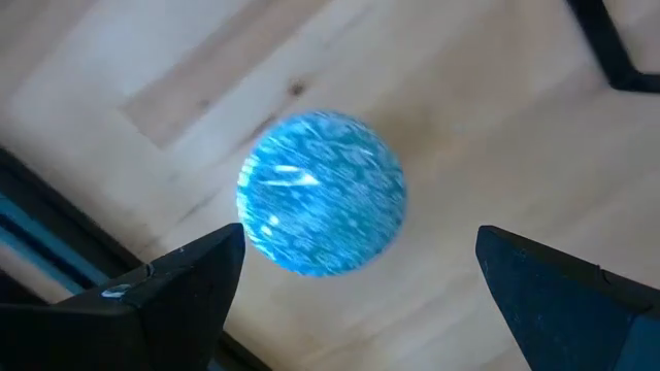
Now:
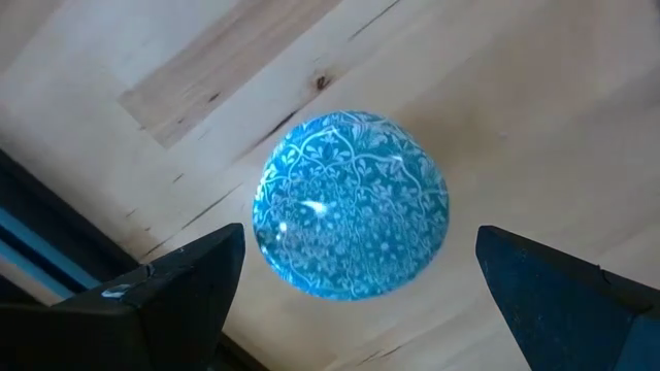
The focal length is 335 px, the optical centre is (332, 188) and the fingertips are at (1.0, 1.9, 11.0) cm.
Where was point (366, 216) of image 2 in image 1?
[335, 196]
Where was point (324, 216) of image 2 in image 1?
[299, 198]
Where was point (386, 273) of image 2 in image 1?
[355, 247]
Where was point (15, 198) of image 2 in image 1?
[25, 197]
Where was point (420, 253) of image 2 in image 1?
[383, 227]
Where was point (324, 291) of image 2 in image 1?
[304, 267]
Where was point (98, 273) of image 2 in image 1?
[106, 268]
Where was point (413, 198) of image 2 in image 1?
[374, 179]
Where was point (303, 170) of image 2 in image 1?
[281, 158]
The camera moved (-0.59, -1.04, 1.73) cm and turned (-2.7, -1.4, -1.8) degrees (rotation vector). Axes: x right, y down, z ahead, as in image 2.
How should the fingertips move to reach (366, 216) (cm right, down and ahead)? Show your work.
In image 1: (335, 196)
Lens distortion: small
Corrected for the turn = (335, 196) rotated by (2.7, 1.4, 1.8) degrees = (343, 180)
Parallax in y = 180 − 216 = -36 px
Pixels from centre = 180 − 188 = -8 px
Depth = (focal length × move down − pixels from centre × move ahead) ÷ parallax = (335 × (-1.04) − (-8) × 1.73) ÷ (-36) = (-348.4 − (-13.84)) ÷ (-36) = -334.56 ÷ (-36) = 9.3 cm
Right of the camera = (x − centre x) × depth ÷ focal length = (366 − 332) × 9.3 ÷ 335 = 0.9 cm
Down from the camera = (y − centre y) × depth ÷ focal length = (216 − 188) × 9.3 ÷ 335 = 0.8 cm
Offset = (right, down, depth) − fingertips = (0.9, 0.8, 9.3) − (1.0, 1.9, 11.0) = (-0.1, -1.1, -1.7) cm
Between the fingers? maybe
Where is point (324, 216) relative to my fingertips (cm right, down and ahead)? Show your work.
In image 1: (299, 198)
Lens distortion: small
Corrected for the turn = (299, 198) rotated by (2.7, 1.4, 1.8) degrees = (307, 181)
Parallax in y = 181 − 216 = -35 px
Pixels from centre = 181 − 188 = -7 px
Depth = (focal length × move down − pixels from centre × move ahead) ÷ parallax = (335 × (-1.04) − (-7) × 1.73) ÷ (-35) = (-348.4 − (-12.11)) ÷ (-35) = -336.29 ÷ (-35) = 9.6 cm
Right of the camera = (x − centre x) × depth ÷ focal length = (324 − 332) × 9.6 ÷ 335 = -0.2 cm
Down from the camera = (y − centre y) × depth ÷ focal length = (216 − 188) × 9.6 ÷ 335 = 0.8 cm
Offset = (right, down, depth) − fingertips = (-0.2, 0.8, 9.6) − (1.0, 1.9, 11.0) = (-1.2, -1.1, -1.4) cm
Between the fingers? maybe
